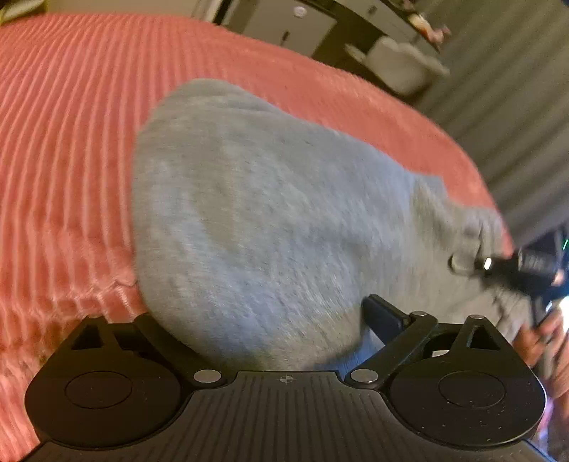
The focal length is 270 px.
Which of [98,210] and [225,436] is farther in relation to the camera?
[98,210]

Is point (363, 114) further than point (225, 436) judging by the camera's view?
Yes

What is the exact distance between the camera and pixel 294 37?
1.204m

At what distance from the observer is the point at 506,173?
42.61 inches

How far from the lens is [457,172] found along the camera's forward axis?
21.75 inches

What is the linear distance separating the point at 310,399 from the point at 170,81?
276 millimetres

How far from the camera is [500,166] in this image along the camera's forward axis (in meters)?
1.110

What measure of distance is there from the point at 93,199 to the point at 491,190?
5.594 feet

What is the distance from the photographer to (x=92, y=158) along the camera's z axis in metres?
0.144

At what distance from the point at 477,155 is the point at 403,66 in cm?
70.5

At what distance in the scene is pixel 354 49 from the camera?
1355mm

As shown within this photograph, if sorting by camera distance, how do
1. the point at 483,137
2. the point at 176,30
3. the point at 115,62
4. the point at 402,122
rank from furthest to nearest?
the point at 483,137 → the point at 402,122 → the point at 176,30 → the point at 115,62

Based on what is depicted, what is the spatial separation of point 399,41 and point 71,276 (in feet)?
6.727

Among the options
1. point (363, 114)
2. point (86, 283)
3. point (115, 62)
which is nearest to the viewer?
point (86, 283)

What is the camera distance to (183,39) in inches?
10.04

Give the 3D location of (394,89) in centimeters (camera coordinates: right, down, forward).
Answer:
(69.7, -95.6, 140.8)

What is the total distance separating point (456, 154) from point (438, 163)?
25.2 cm

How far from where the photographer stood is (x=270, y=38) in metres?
1.180

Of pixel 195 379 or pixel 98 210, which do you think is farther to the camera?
pixel 98 210

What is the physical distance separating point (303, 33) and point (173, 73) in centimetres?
141.6

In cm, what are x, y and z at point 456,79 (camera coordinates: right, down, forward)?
(116.1, -107.7, 128.0)

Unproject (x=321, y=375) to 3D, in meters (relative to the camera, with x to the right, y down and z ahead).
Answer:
(0.009, 0.037, 0.062)

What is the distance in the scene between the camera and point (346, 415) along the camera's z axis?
49 mm
